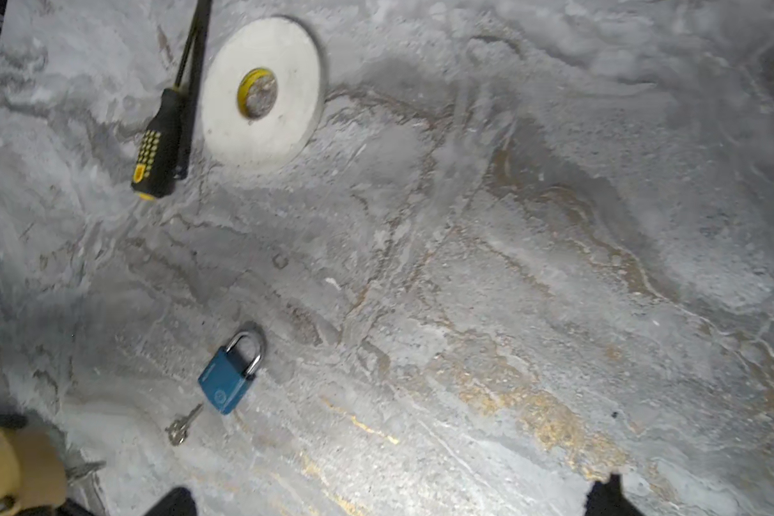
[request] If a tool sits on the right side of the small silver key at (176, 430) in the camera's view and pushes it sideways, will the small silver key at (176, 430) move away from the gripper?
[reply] yes
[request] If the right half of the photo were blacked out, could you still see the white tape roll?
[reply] yes
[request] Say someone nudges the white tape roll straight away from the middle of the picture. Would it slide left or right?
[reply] left
